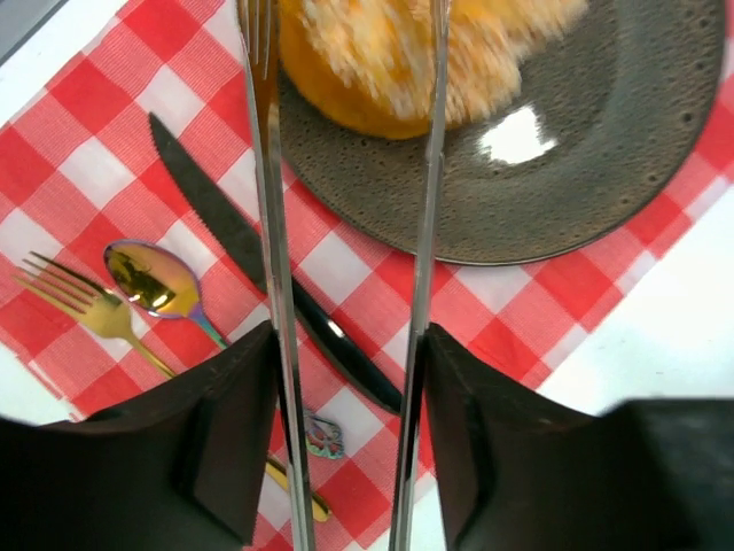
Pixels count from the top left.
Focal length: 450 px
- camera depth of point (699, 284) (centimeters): 25.1
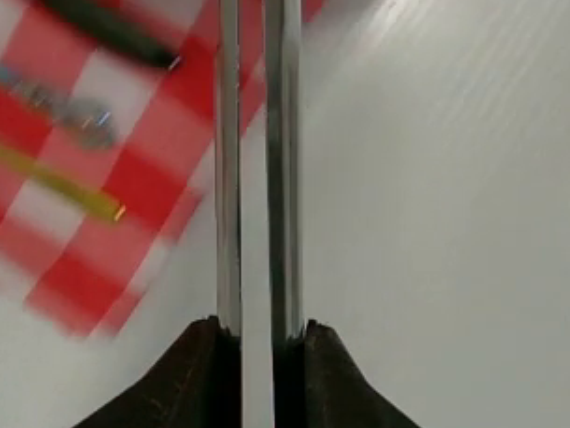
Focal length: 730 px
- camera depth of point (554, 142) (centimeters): 32.1
